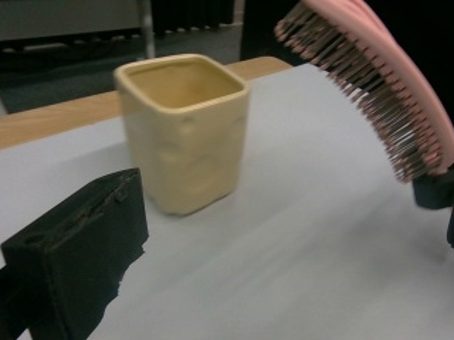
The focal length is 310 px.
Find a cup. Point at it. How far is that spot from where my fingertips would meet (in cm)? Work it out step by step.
Where the fingertips would meet: at (294, 190), depth ≈ 11.4 cm
Cup: at (183, 131), depth ≈ 21.0 cm
Forward = object depth - fingertip depth = 21.0 - 11.4 = 9.6 cm
Right of the fingertips ≈ -6.7 cm
Down from the fingertips ≈ -3.4 cm
Straight-line distance = √(forward² + right² + down²) = √(9.6² + (-6.7)² + (-3.4)²) = 12.2 cm
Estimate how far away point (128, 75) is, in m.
0.239
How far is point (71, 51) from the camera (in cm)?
177.1
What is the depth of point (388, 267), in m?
0.269
